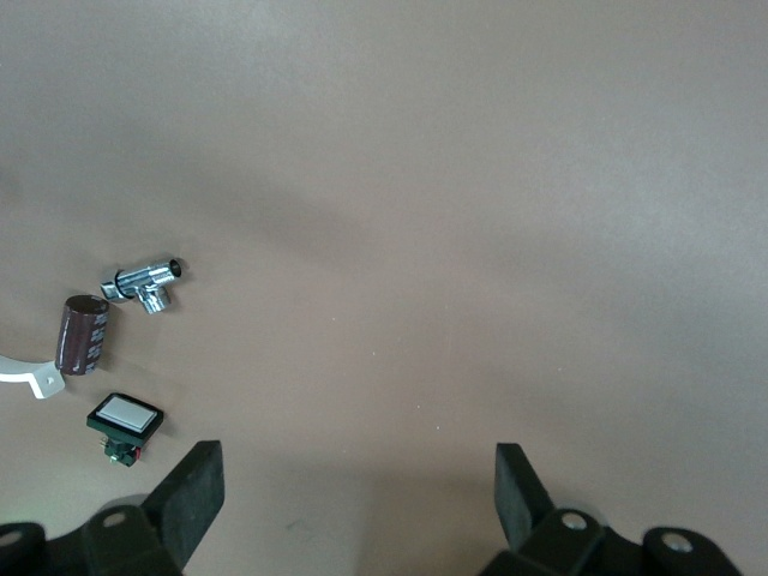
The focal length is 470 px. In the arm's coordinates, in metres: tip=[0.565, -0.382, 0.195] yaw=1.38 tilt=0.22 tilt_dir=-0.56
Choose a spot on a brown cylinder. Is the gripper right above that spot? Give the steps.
Brown cylinder: at (84, 318)
Where the gripper would land: (395, 297)
Offset right in the image ~ -0.241 m
Offset up in the image ~ -0.011 m
Image right, in the arm's axes = (cos(yaw), sin(yaw)) = (cos(1.38), sin(1.38)) = (0.190, 0.982)
Image up, in the arm's axes = (-sin(yaw), cos(yaw)) = (-0.982, 0.190)
Move = offset right * image right + offset up * image up = -0.241 * (0.190, 0.982) + (-0.011) * (-0.982, 0.190) = (-0.035, -0.239) m
New position = tip + move = (0.565, -0.382) + (-0.035, -0.239) = (0.530, -0.621) m
Length of the move = sqrt((-0.035)**2 + (-0.239)**2) = 0.242 m
Lined up (within 0.02 m)? 0.242 >= 0.02, so no
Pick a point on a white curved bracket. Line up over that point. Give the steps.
White curved bracket: at (46, 381)
Where the gripper would land: (395, 297)
Offset right in the image ~ -0.299 m
Offset up in the image ~ -0.071 m
Image right, in the arm's axes = (cos(yaw), sin(yaw)) = (cos(1.38), sin(1.38)) = (0.190, 0.982)
Image up, in the arm's axes = (-sin(yaw), cos(yaw)) = (-0.982, 0.190)
Move = offset right * image right + offset up * image up = -0.299 * (0.190, 0.982) + (-0.071) * (-0.982, 0.190) = (0.013, -0.307) m
New position = tip + move = (0.565, -0.382) + (0.013, -0.307) = (0.578, -0.689) m
Length of the move = sqrt(0.013**2 + (-0.307)**2) = 0.307 m
Lined up before moving (within 0.02 m)? 0.307 >= 0.02, so no
